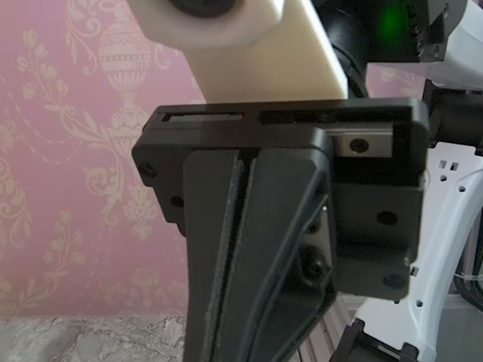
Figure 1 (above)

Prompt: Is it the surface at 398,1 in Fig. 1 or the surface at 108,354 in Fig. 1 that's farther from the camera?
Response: surface at 108,354 in Fig. 1

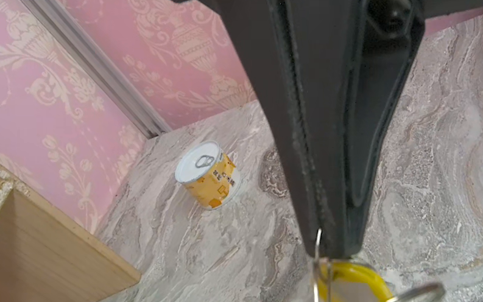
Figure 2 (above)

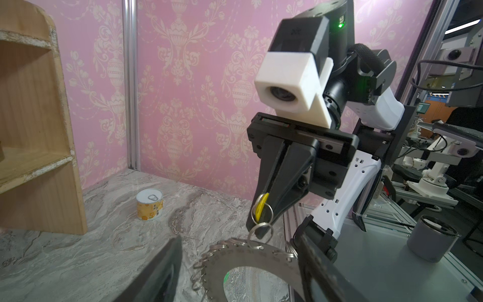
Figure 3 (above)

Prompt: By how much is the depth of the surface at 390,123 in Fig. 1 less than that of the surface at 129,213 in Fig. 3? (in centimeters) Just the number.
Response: 40.2

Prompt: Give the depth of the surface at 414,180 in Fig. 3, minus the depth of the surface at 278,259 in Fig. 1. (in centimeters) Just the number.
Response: 91.7

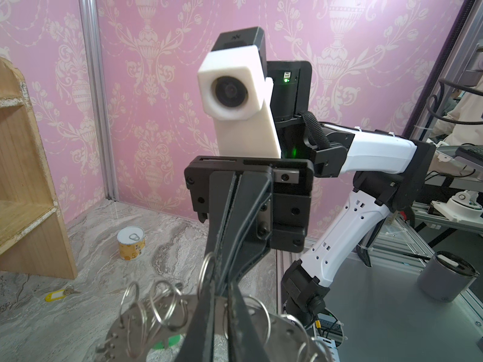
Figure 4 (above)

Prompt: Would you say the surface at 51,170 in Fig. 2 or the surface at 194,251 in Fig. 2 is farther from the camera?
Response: surface at 51,170 in Fig. 2

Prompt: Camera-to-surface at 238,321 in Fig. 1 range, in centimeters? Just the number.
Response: 11.1

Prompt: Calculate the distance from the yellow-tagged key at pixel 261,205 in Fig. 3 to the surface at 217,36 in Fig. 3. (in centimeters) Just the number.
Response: 65.8

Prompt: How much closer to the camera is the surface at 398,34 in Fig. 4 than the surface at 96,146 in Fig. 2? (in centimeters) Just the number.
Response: 32.8

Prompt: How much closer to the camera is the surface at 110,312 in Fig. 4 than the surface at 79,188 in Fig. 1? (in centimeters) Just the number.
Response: 22.0

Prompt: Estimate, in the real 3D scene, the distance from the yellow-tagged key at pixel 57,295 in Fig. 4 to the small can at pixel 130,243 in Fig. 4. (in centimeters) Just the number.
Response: 19.0

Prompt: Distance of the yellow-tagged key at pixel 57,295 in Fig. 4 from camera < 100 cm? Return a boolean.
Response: True

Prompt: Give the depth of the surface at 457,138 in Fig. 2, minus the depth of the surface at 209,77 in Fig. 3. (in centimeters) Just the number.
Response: -22.7

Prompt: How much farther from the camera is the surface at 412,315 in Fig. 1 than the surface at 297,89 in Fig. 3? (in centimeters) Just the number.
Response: 29.5

